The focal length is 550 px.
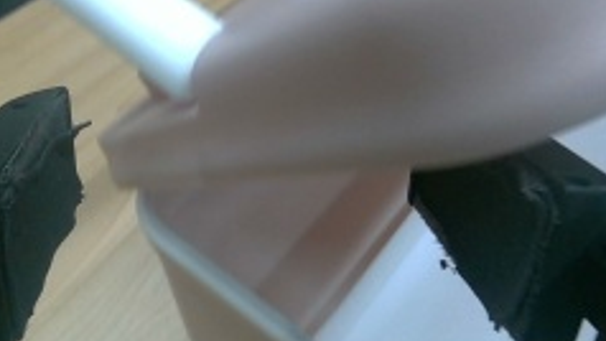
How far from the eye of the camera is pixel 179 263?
0.539 ft

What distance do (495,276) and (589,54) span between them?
0.034 meters

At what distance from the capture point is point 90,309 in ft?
0.943

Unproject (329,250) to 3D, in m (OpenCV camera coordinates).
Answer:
(0.008, 0.027, 0.195)

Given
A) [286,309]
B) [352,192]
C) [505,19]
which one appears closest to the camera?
[505,19]

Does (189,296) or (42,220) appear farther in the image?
(189,296)

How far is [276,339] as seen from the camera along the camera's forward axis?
15.2 cm

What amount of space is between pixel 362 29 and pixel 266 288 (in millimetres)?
120

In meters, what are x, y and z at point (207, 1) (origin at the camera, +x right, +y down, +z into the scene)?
(-0.085, -0.151, 0.479)

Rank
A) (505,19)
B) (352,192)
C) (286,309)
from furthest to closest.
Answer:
(352,192), (286,309), (505,19)

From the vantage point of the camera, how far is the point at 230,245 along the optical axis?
19.3cm

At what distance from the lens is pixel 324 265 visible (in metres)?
0.190

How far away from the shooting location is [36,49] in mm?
434

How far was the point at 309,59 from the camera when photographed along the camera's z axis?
0.087 m

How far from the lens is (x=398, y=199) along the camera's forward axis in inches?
8.19

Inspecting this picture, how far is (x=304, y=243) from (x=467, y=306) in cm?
5.4

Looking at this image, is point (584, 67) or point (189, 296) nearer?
point (584, 67)

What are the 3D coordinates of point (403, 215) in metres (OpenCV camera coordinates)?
(0.033, 0.015, 0.199)

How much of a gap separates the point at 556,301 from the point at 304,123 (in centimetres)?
4.5

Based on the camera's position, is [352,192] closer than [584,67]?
No

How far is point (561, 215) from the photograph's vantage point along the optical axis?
7.8 cm

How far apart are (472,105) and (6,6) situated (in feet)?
6.134

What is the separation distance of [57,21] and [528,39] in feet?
1.556
